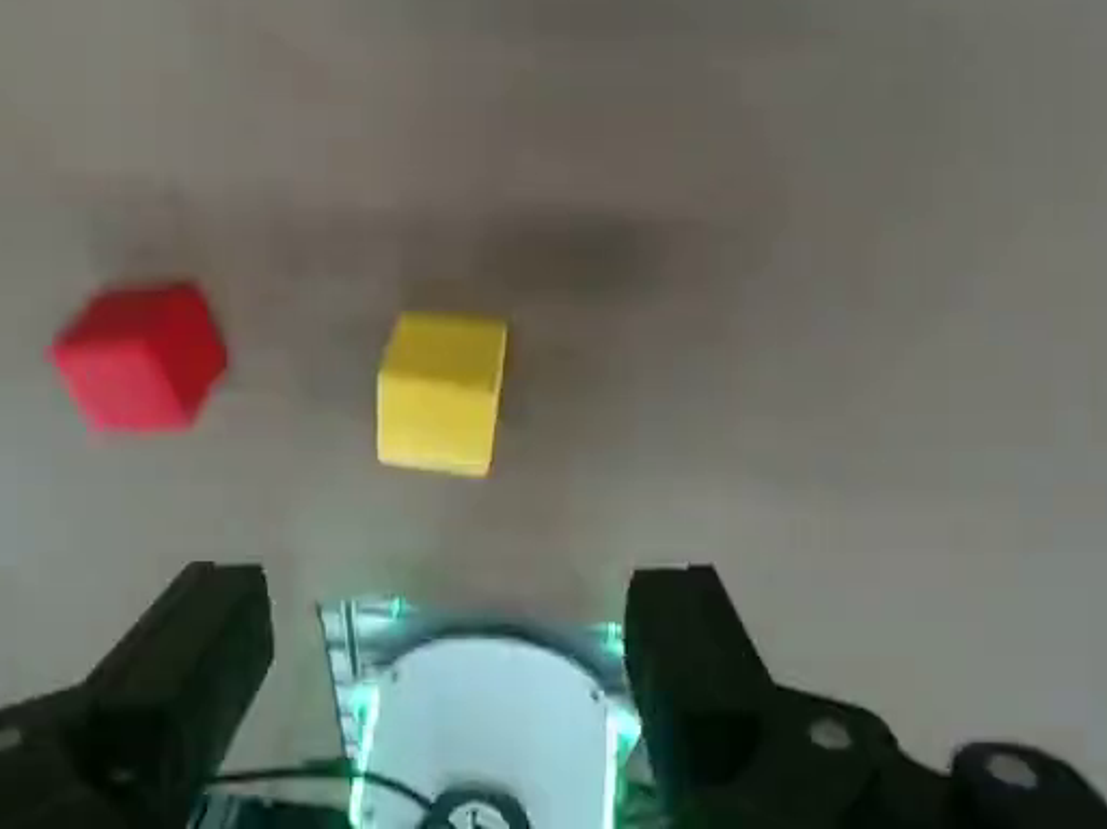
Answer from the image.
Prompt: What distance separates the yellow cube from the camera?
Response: 33.8 centimetres

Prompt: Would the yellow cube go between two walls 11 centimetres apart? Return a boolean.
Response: true

